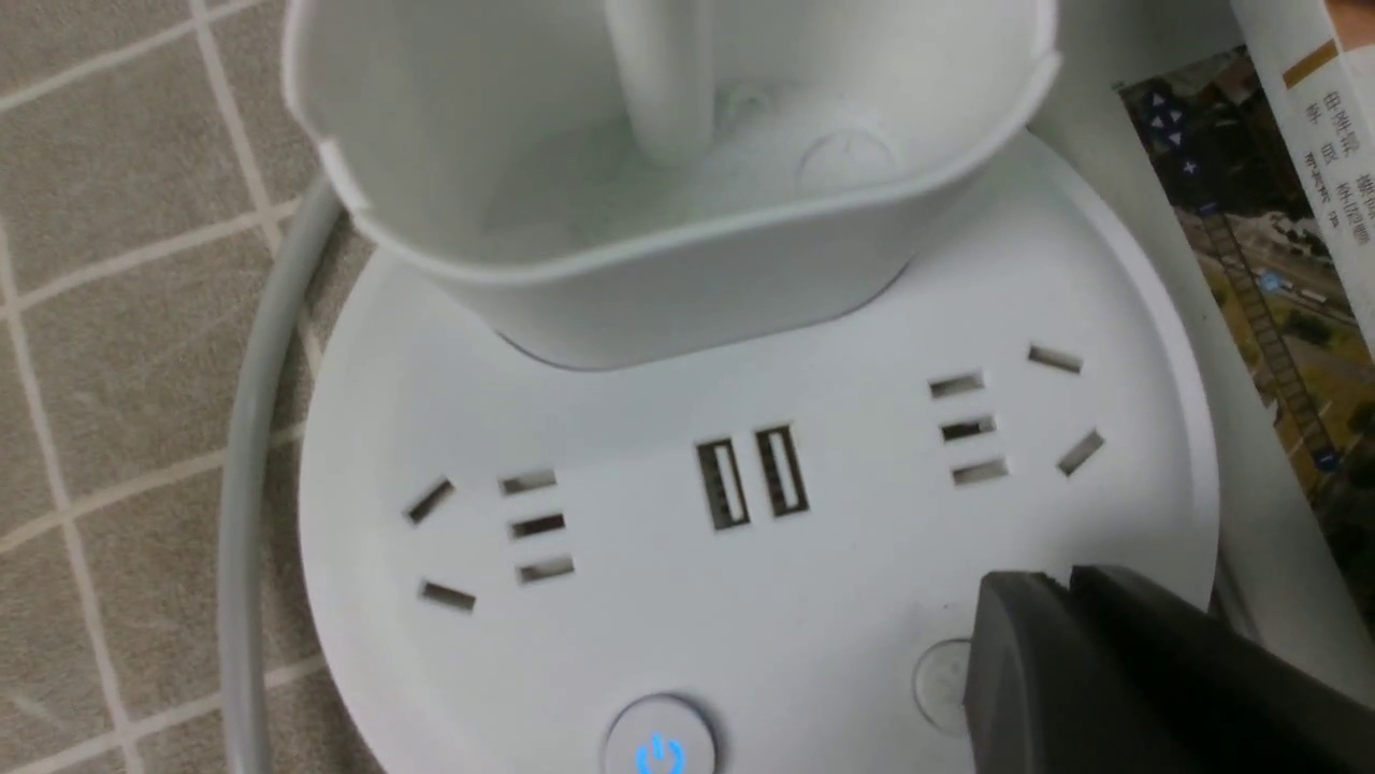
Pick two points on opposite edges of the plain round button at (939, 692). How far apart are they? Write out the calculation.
Real size: about 1.1 cm
Endpoints: (938, 729), (942, 640)
Size in the image = sqrt((942 - 938)^2 + (729 - 640)^2) = 89 px
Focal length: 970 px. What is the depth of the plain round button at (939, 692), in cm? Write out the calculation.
Distance = focal length * real size / size in the image = 970 * 1.1 / 89 = 12.0 cm
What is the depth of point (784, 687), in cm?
12.9
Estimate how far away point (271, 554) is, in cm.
16.5
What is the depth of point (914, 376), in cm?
13.4
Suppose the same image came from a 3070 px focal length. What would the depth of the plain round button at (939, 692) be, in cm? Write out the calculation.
Distance = focal length * real size / size in the image = 3070 * 1.1 / 89 = 37.9 cm
